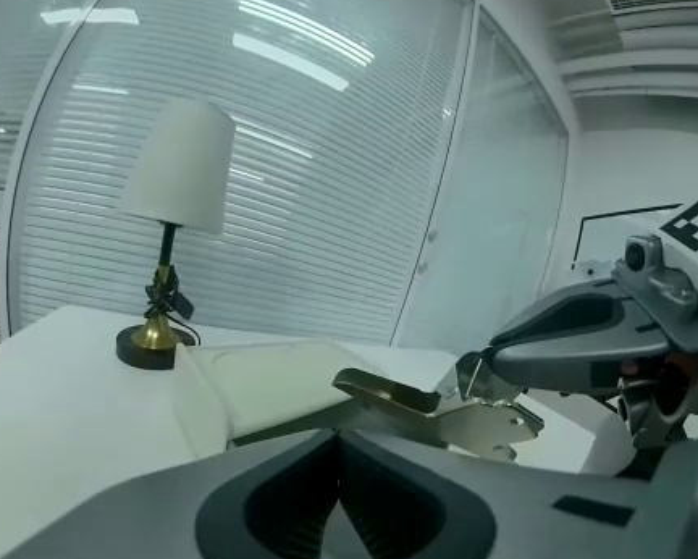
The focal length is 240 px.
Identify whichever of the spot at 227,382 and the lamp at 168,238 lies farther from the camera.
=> The lamp at 168,238
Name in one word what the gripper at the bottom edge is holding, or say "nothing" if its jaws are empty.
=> Nothing
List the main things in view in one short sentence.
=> There is a table lamp with a white shade, a cream-coloured object, a shiny metal piece, a white table, two grey grippers and glass panels with blinds.
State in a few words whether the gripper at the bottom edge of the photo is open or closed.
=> Closed, with its tips together
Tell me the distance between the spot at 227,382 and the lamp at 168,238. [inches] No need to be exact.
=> 10 inches
